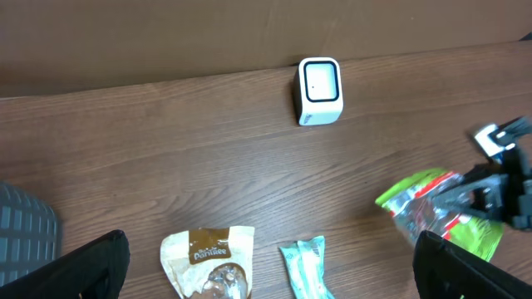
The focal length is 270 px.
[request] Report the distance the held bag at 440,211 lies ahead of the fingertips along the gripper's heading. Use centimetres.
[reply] 23.3 centimetres.
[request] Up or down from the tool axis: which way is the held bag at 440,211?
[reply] Down.
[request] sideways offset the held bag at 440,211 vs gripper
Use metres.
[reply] Right: 0.244 metres.
